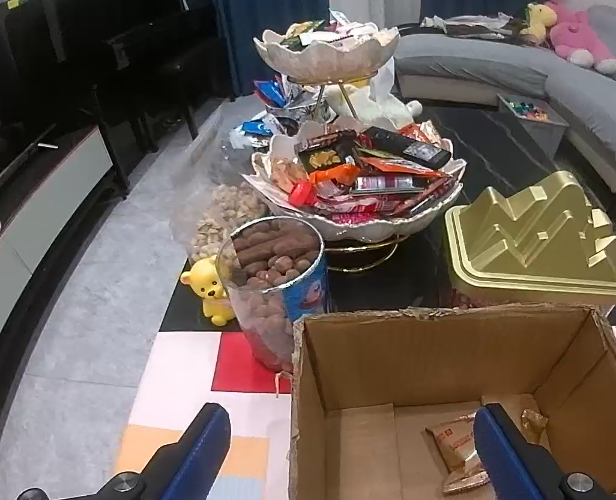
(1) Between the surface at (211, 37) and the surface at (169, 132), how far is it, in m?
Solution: Roughly 0.691 m.
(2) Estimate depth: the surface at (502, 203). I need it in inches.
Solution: The depth is 12.3 in.
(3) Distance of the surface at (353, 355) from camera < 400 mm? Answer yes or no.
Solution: yes
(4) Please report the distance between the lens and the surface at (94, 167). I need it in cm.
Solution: Maybe 134.9 cm.
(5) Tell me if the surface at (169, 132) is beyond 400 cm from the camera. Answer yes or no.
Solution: no
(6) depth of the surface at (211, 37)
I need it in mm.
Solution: 2087 mm from the camera.
